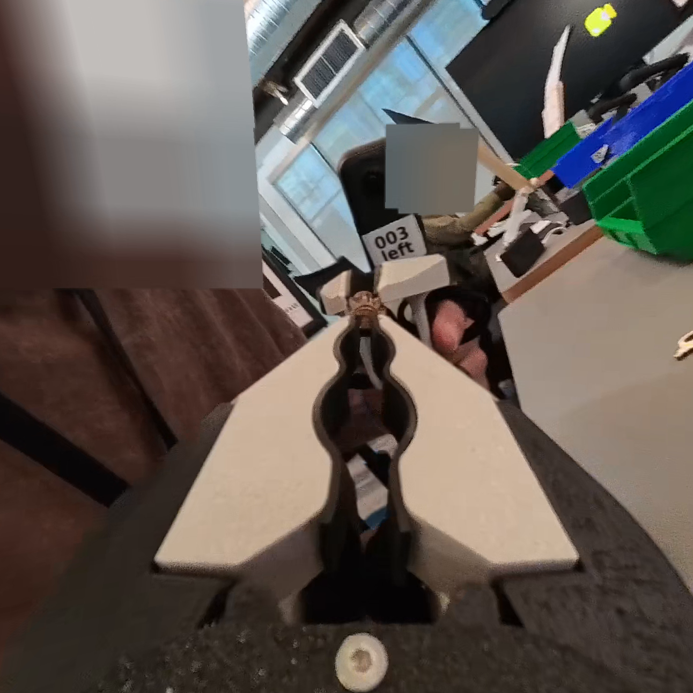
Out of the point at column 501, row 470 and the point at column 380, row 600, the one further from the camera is the point at column 380, row 600.
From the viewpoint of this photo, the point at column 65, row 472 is 20.7 centimeters away.
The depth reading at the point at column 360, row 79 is 504.2 centimeters.
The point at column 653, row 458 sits 22.5 centimeters from the camera.
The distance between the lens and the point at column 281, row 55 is 442.8 centimeters.
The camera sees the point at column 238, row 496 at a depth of 7.4 centimeters.
